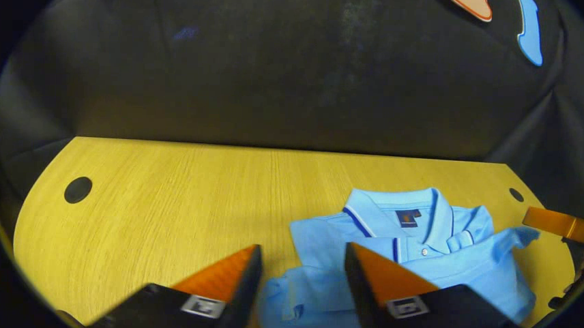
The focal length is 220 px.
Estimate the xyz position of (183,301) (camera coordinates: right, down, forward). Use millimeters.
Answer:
(-46, 64, 65)

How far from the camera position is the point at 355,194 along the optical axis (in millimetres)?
253

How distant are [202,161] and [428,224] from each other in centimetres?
30.3

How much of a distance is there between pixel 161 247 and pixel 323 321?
0.157 m

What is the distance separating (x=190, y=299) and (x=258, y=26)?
0.845ft

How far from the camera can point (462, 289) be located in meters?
0.058

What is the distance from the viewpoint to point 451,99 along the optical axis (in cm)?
25.6

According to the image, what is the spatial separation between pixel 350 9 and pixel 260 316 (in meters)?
0.339

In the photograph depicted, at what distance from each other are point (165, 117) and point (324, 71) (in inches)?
8.59

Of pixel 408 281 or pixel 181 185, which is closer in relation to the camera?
pixel 408 281

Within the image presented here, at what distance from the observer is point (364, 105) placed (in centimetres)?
26.8

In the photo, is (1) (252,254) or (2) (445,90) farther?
(2) (445,90)

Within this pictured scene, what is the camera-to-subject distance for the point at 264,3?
0.545ft

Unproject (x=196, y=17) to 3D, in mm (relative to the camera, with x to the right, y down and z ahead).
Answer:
(-108, -177, 167)

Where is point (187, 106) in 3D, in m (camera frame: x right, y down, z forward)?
(-0.136, -0.082, 0.249)

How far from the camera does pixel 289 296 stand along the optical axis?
0.144 meters

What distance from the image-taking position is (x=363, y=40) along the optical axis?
0.202m

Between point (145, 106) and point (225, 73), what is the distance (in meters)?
0.127

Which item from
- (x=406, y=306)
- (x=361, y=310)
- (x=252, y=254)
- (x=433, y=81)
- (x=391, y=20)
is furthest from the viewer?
(x=433, y=81)

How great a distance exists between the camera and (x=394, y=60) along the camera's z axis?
0.219m

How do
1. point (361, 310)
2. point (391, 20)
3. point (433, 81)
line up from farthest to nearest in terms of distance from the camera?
point (433, 81)
point (391, 20)
point (361, 310)

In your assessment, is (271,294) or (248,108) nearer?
(271,294)

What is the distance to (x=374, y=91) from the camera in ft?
0.830
